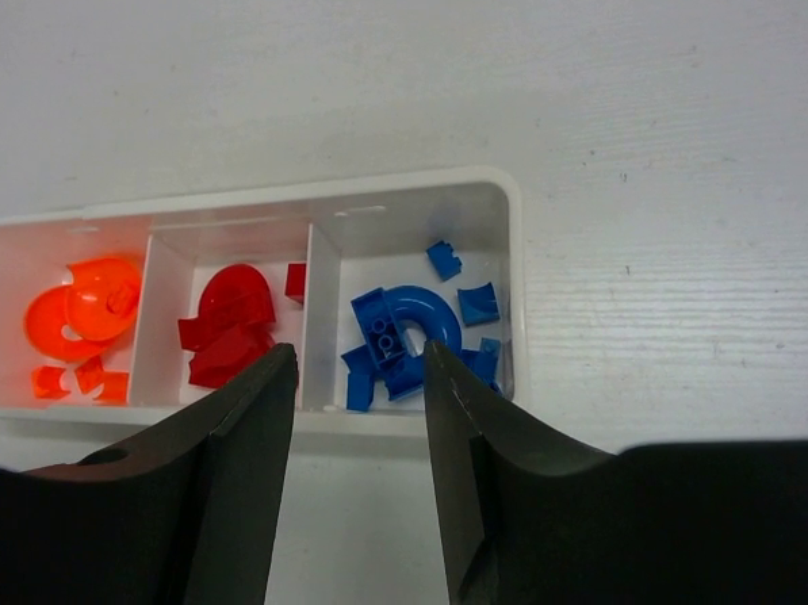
* **depth at the white three-compartment tray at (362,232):** 24.6 centimeters
* **forward end effector travel left to the small blue brick at (448,265):** 8.3 centimeters
* **TCP lateral offset to the small blue brick at (448,265):** right by 3.8 centimeters
